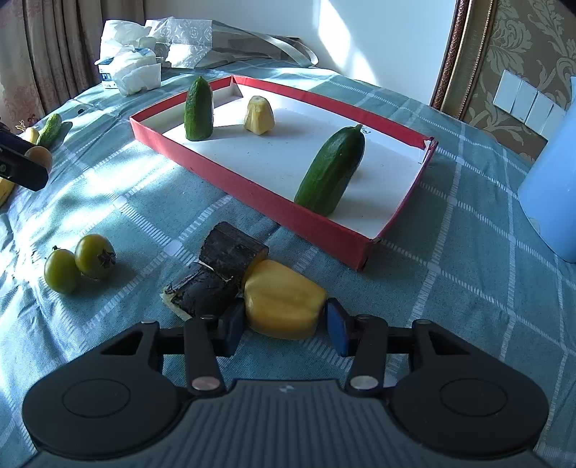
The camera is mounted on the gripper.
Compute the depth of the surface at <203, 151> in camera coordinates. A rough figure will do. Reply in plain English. The surface at <203, 151> lies at roughly 27cm from the camera.
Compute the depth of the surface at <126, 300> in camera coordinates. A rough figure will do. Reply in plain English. The surface at <126, 300> lies at roughly 16cm from the camera.
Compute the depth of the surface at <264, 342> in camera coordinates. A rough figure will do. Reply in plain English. The surface at <264, 342> lies at roughly 16cm from the camera.
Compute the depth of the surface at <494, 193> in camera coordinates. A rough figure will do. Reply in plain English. The surface at <494, 193> lies at roughly 27cm from the camera.
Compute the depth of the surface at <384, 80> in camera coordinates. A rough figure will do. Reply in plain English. The surface at <384, 80> lies at roughly 59cm from the camera.
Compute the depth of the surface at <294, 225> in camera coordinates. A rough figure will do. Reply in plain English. The surface at <294, 225> lies at roughly 20cm from the camera.
